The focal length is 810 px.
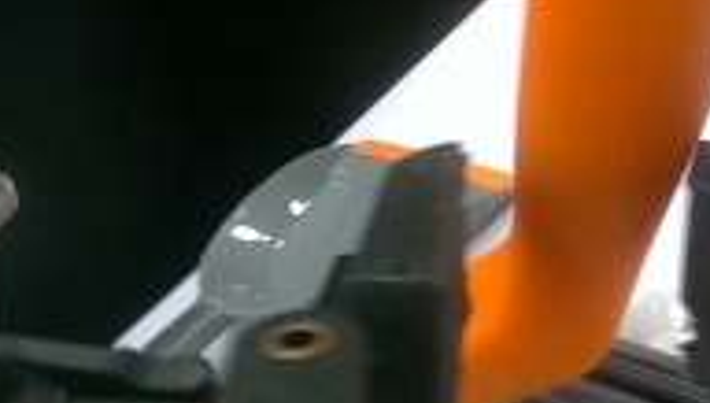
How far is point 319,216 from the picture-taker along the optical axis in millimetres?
518

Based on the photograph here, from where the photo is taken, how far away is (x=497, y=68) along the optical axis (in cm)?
52.8

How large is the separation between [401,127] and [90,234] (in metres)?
0.587

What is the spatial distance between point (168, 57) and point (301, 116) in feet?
0.611

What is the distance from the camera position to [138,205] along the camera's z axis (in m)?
1.039

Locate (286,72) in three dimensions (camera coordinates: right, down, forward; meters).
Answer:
(-0.086, -0.172, 1.094)

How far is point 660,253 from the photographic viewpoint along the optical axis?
1.024ft

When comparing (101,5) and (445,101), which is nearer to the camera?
(445,101)

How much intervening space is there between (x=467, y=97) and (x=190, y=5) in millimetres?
598

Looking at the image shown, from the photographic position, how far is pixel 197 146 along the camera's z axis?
3.472 feet

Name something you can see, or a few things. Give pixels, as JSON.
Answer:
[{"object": "handle", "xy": [630, 57]}]

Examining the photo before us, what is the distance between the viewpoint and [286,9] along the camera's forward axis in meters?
1.080

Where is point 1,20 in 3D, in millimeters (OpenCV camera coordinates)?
(-376, -199, 948)

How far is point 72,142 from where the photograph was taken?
997 mm

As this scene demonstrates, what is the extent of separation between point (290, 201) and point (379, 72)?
0.641 metres

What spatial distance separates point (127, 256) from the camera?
3.422 feet

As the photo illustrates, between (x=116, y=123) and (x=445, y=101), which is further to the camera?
(x=116, y=123)
